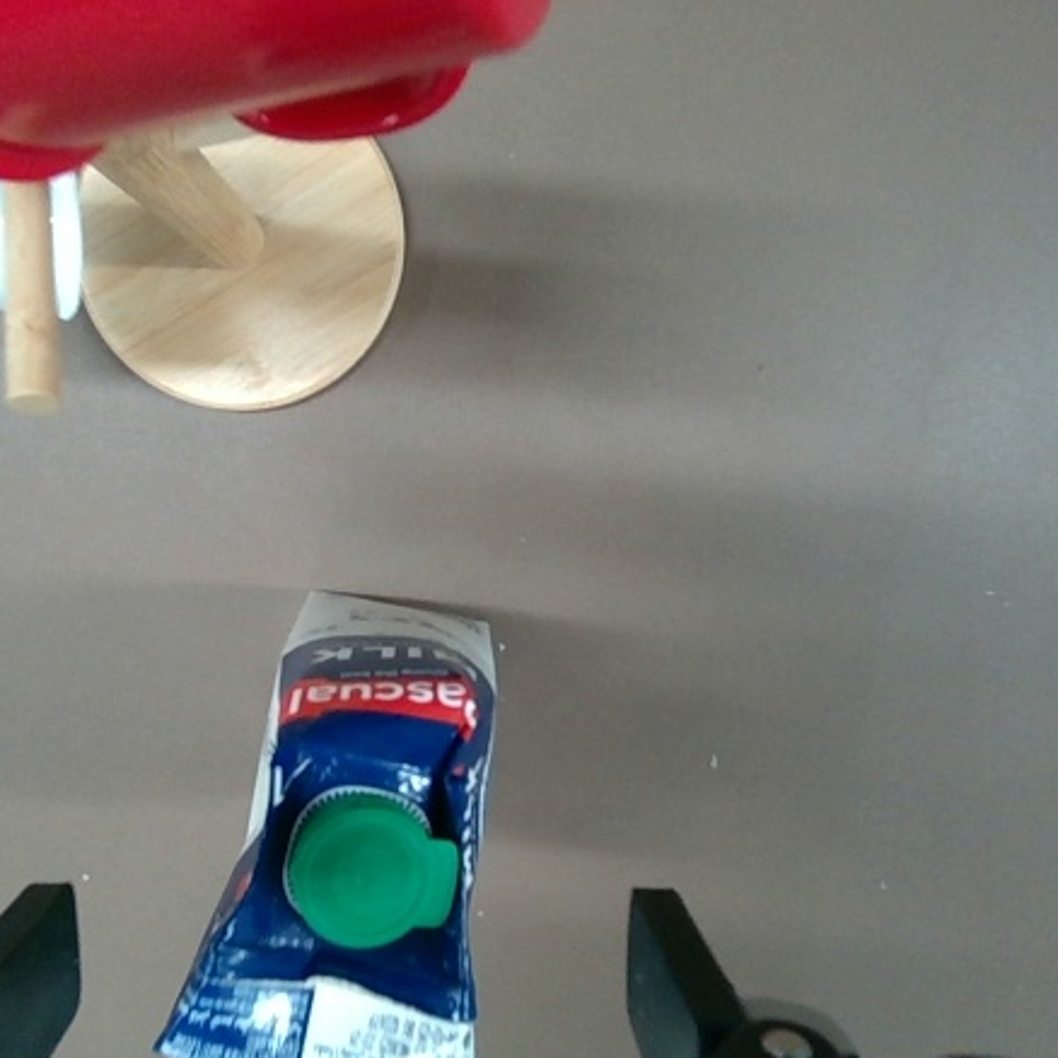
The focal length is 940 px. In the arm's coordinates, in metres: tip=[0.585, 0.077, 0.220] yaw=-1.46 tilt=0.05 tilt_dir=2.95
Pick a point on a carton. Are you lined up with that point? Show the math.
Carton: at (368, 701)
Where the gripper would land: (363, 871)
Offset right in the image ≈ 0.000 m
Offset up in the image ≈ 0.029 m
Image right, in the arm's axes = (cos(yaw), sin(yaw)) = (cos(-1.46), sin(-1.46)) = (0.111, -0.994)
Image up, in the arm's axes = (-sin(yaw), cos(yaw)) = (0.994, 0.111)
Move = offset right × image right + offset up × image up = 0.000 × (0.111, -0.994) + 0.029 × (0.994, 0.111) = (0.029, 0.003) m
Goal = tip + move = (0.585, 0.077) + (0.029, 0.003) = (0.614, 0.080) m
Length of the move = √(0.029² + 0.003²) = 0.029 m
Lined up (within 0.02 m)? 0.029 ≥ 0.02, so no
